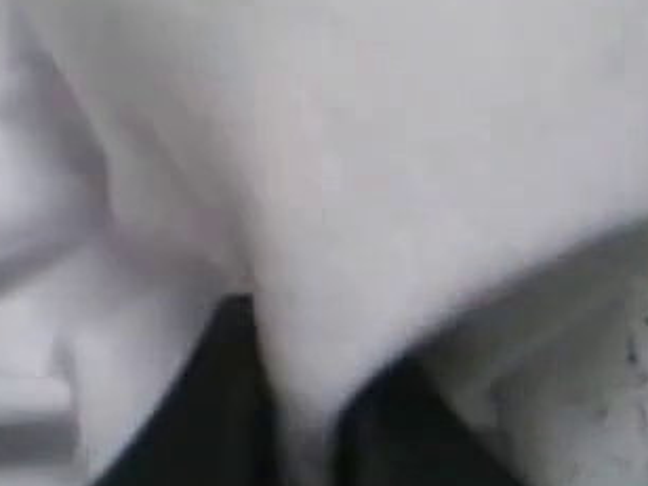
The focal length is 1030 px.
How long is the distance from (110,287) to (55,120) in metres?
0.027

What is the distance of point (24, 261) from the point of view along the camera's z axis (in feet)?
0.506

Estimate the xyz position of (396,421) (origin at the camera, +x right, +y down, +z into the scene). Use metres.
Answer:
(0.006, 0.015, 0.090)

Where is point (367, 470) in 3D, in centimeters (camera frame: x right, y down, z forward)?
(0.3, 1.7, 8.3)

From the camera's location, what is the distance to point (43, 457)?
152mm

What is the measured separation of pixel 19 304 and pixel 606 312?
8.6cm

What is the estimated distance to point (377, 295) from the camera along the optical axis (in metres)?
0.111

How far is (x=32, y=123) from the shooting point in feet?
0.511

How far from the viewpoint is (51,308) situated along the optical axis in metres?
0.154

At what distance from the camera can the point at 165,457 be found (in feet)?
0.278

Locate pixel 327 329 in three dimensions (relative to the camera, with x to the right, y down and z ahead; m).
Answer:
(0.000, 0.008, 0.104)

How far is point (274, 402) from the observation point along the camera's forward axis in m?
0.097

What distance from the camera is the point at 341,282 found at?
0.112 m

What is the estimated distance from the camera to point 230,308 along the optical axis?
0.113m
